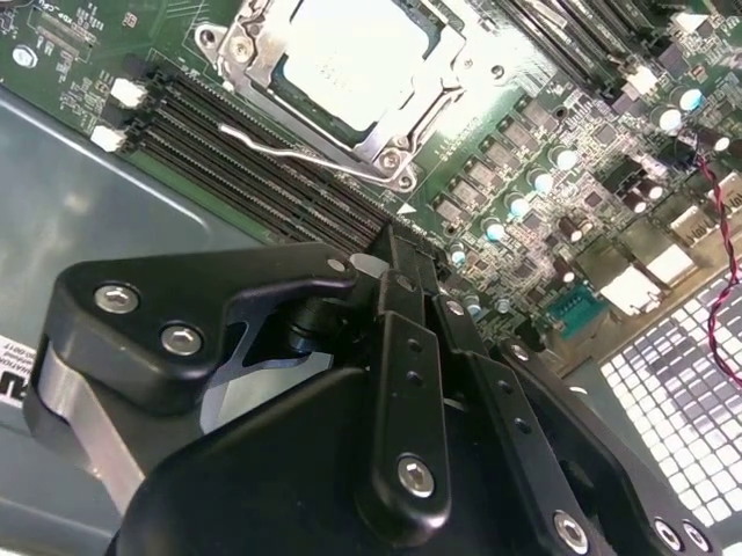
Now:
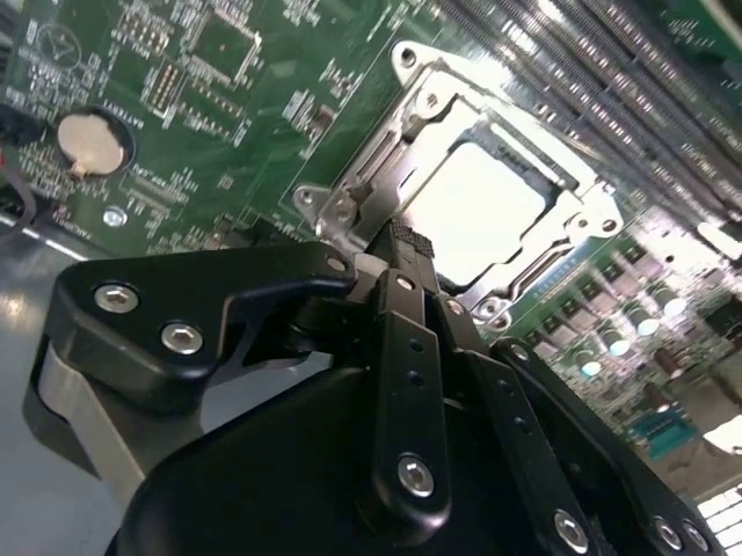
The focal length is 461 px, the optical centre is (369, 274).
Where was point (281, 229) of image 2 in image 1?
[187, 74]
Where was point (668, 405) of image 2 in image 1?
[573, 274]
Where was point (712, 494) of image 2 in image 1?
[612, 355]
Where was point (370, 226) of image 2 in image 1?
[267, 63]
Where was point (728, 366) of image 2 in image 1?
[631, 238]
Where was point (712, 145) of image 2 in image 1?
out of view
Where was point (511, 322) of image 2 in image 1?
[416, 183]
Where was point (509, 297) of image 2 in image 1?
[409, 148]
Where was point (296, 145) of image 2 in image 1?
out of view
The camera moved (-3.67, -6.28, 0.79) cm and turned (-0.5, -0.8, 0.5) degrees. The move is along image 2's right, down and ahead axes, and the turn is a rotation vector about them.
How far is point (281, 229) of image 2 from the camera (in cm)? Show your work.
Same point in image 1: (187, 74)
Lens distortion: small
With the camera's turn undone = (187, 74) rotated by (0.5, 0.8, -0.5) degrees = (192, 72)
Parallax in y = 72 - 229 = -157 px
Pixels from centre = 72 - 274 = -202 px
Depth = (focal length * move down - pixels from centre * move ahead) / parallax = (461 * (-6.28) - (-202) * 0.79) / (-157) = (-2895.08 - (-159.58)) / (-157) = -2735.5 / (-157) = 17.4 cm
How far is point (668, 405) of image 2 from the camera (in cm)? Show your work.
Same point in image 1: (573, 274)
Lens distortion: small
With the camera's turn undone = (573, 274) rotated by (0.5, 0.8, -0.5) degrees = (581, 268)
Parallax in y = 268 - 405 = -137 px
Pixels from centre = 268 - 274 = -6 px
Depth = (focal length * move down - pixels from centre * move ahead) / parallax = (461 * (-6.28) - (-6) * 0.79) / (-137) = (-2895.08 - (-4.74)) / (-137) = -2890.34 / (-137) = 21.1 cm
